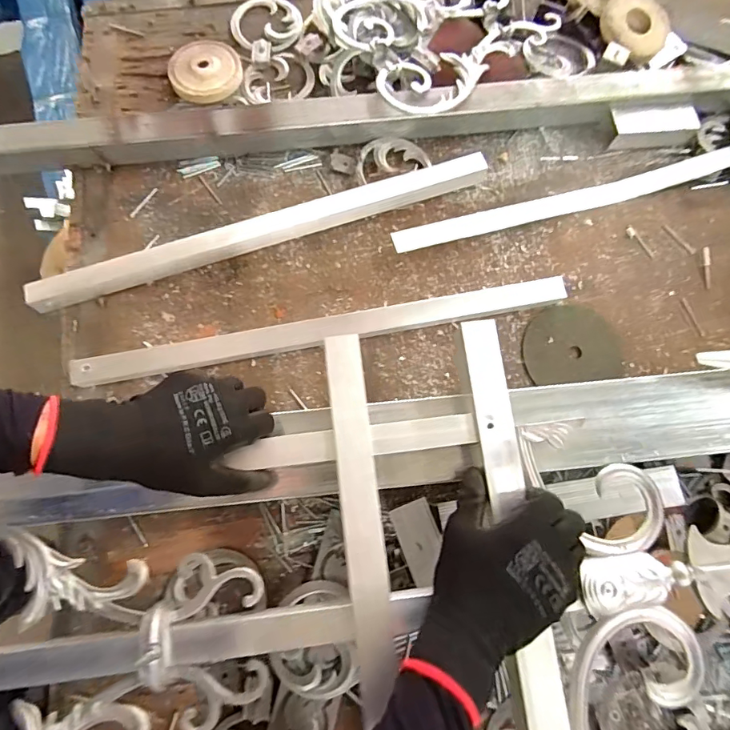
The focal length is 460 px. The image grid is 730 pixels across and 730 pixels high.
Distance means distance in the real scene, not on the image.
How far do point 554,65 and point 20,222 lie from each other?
144.1cm

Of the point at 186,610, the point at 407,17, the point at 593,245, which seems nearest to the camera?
the point at 186,610

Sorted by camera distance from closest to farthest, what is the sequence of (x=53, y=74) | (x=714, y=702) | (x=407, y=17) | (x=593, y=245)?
(x=714, y=702)
(x=593, y=245)
(x=407, y=17)
(x=53, y=74)

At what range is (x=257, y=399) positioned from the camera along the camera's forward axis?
401mm

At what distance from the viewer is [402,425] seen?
0.393 meters

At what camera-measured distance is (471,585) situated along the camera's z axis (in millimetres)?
330

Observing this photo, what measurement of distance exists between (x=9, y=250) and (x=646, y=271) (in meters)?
1.598

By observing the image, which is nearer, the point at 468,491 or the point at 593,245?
the point at 468,491

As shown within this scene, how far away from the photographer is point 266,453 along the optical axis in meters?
0.383

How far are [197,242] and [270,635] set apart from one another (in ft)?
1.322

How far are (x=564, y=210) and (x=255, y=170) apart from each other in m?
0.398

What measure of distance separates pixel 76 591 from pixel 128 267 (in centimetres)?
32.5

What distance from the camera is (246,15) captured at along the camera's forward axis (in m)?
0.659

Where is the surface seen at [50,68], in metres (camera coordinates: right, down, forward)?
(-0.863, -0.813, 1.264)

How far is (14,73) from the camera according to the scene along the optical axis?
1541 millimetres

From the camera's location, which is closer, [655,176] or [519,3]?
[655,176]

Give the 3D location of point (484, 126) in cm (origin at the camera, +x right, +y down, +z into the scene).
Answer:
(15.6, -31.1, 60.1)

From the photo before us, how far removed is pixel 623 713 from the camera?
0.444 meters

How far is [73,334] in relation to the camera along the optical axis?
522mm

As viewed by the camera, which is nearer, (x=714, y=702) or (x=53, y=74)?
(x=714, y=702)

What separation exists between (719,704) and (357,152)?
71.4cm

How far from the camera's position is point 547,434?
0.399 metres

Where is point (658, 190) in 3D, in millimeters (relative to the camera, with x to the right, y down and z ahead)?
(378, -224, 594)
